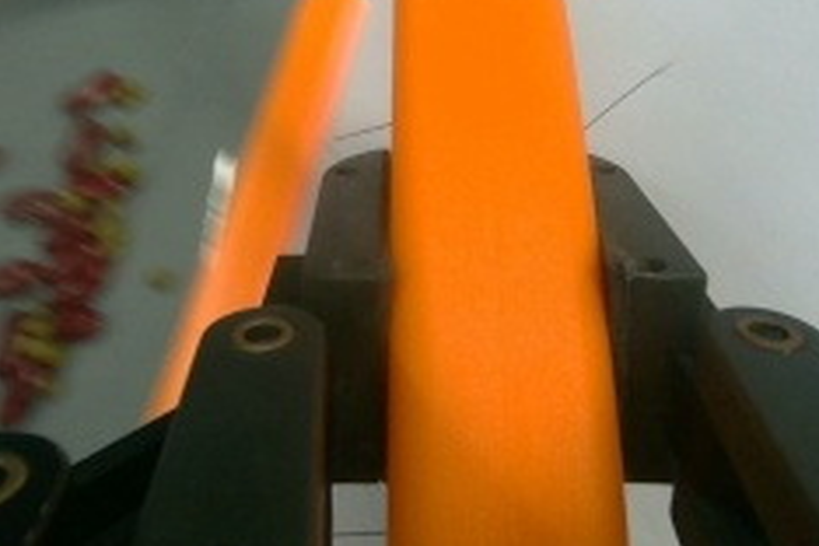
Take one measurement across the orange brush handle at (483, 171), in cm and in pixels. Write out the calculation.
Actual size: about 2.2 cm
Opposite edges: (393, 171), (586, 171)
Size in pixels = 586 - 393 = 193 px
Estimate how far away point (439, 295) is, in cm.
8.0
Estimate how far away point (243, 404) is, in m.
0.062
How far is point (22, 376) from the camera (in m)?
0.172
